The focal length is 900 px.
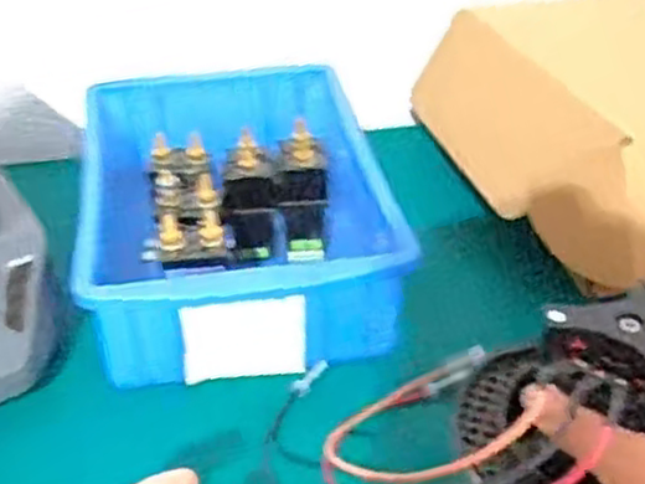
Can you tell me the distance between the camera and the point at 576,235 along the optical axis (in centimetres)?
50.9

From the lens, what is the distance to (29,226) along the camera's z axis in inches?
18.70

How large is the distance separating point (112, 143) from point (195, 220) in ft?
0.51

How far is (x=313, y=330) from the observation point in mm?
488

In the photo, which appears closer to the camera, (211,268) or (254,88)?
(211,268)

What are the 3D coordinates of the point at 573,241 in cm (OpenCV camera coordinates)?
(14.0, 0.0, 51.1)

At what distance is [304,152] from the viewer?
53.6 centimetres

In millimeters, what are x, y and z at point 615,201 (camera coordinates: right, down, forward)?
(158, -22, 494)

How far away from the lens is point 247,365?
1.603 ft

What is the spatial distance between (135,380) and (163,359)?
1.9 centimetres

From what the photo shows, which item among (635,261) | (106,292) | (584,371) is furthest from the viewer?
(635,261)

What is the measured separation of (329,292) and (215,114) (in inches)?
8.23

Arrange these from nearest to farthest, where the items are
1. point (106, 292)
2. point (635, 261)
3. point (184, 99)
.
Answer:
point (106, 292)
point (635, 261)
point (184, 99)

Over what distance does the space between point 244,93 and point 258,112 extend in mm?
16

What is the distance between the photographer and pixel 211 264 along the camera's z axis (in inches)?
18.67

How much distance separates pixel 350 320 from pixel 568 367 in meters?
0.15

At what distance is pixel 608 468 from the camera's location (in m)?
0.34

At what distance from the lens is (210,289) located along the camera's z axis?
0.47 m

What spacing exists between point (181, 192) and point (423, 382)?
0.559 feet

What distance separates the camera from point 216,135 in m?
0.64

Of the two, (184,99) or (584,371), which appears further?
(184,99)

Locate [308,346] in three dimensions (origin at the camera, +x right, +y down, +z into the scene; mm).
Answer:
(-8, 57, 493)

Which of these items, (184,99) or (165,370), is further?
(184,99)
